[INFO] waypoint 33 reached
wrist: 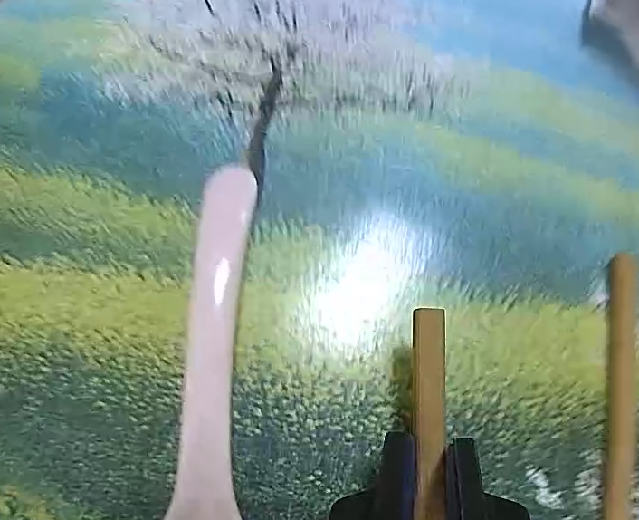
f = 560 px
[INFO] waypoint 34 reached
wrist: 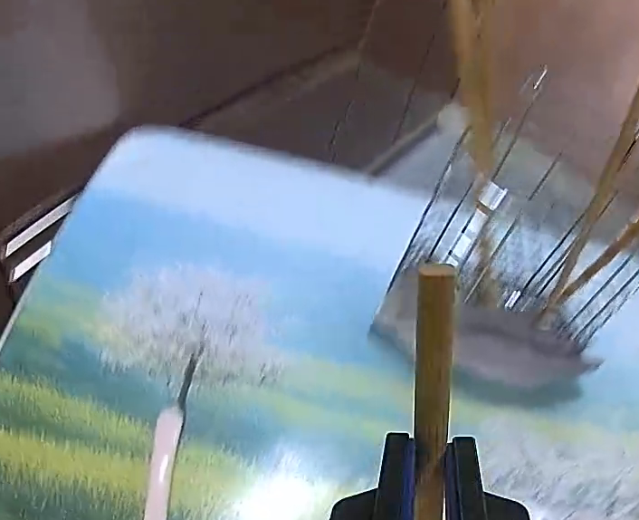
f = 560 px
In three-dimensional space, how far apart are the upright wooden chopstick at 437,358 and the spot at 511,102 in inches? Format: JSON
{"estimate_in": 52.1}
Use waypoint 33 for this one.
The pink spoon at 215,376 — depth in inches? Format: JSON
{"estimate_in": 5.5}
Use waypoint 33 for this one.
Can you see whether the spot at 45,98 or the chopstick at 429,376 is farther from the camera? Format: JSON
{"estimate": "spot at 45,98"}
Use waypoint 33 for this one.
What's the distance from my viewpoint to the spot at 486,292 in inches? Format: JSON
{"estimate_in": 6.0}
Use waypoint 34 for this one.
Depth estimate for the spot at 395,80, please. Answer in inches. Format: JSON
{"estimate_in": 38.1}
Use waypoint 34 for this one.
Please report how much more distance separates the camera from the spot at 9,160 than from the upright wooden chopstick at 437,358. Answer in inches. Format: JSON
{"estimate_in": 10.2}
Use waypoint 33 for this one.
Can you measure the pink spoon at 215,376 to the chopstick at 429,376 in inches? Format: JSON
{"estimate_in": 2.2}
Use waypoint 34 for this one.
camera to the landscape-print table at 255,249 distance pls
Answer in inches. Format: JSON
{"estimate_in": 16.2}
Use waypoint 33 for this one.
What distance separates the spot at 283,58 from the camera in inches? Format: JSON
{"estimate_in": 7.0}
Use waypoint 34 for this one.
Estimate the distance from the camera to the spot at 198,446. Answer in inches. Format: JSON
{"estimate_in": 11.9}
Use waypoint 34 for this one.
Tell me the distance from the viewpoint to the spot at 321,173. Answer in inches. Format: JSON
{"estimate_in": 19.1}
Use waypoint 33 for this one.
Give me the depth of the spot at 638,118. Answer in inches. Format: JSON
{"estimate_in": 7.0}
